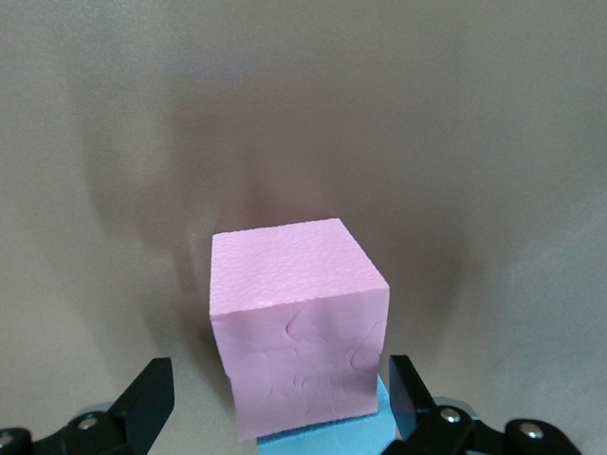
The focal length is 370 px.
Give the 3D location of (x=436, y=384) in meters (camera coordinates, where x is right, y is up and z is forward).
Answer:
(0.086, -0.102, 0.239)

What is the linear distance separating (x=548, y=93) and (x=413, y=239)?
90 millimetres

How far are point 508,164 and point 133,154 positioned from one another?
0.172 m

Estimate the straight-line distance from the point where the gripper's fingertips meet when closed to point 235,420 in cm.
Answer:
8.5

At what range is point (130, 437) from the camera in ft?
0.366

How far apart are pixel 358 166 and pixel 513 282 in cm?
12.2

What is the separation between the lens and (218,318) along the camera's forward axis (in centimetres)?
11.4

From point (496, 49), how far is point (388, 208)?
3.19 inches

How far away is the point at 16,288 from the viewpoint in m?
0.162

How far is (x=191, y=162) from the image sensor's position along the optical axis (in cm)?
15.2

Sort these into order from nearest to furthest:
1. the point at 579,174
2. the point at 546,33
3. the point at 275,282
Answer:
the point at 275,282 → the point at 546,33 → the point at 579,174

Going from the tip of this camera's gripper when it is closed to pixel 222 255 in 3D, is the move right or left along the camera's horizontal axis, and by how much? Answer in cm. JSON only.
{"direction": "left", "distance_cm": 2.3}

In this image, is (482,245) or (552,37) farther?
(482,245)

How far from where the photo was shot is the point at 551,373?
0.254 meters

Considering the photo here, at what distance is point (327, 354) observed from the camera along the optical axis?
0.423 ft

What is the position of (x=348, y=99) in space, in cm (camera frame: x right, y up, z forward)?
(1.8, 5.4, 15.2)

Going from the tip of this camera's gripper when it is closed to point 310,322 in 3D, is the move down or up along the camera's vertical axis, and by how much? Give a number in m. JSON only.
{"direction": "up", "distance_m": 0.029}

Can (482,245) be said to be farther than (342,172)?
Yes

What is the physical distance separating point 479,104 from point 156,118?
13.8 centimetres

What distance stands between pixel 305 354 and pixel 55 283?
0.396ft

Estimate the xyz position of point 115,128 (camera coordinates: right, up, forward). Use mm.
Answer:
(-74, 39, 142)

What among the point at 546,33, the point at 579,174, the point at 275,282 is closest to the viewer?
the point at 275,282

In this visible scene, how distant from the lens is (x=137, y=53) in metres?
0.133

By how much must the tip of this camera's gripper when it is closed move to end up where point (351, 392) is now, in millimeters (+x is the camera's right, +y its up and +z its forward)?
(28, -3, -24)

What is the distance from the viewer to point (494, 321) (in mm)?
223

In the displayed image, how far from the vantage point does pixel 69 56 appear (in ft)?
0.425

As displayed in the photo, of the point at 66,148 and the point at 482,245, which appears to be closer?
the point at 66,148
